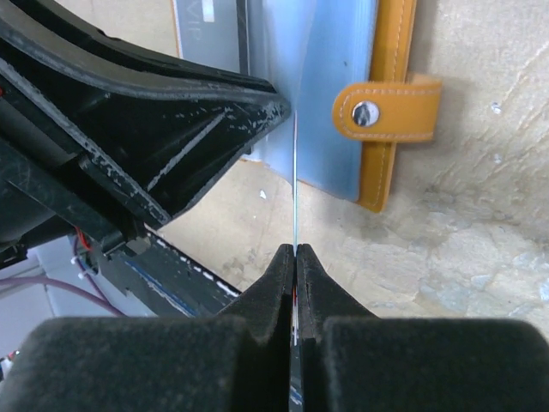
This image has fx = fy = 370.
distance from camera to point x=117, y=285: 48.8cm
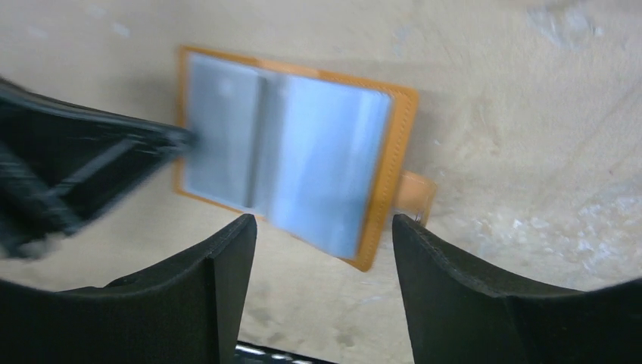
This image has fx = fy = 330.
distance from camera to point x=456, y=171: 19.8cm
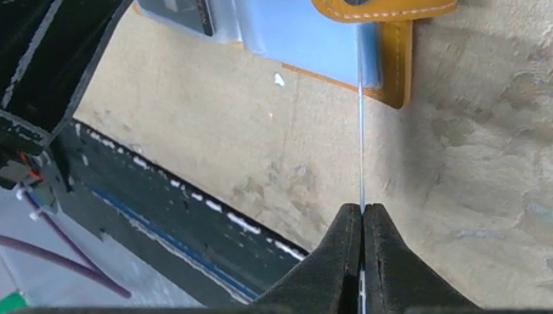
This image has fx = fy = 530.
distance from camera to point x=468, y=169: 17.4cm
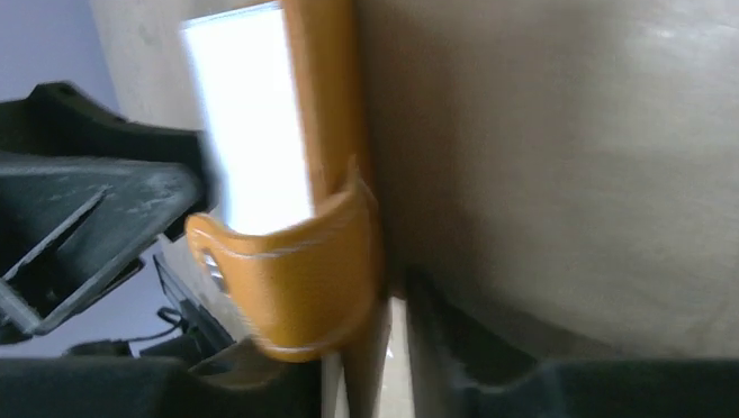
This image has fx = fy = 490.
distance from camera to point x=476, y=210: 12.1cm
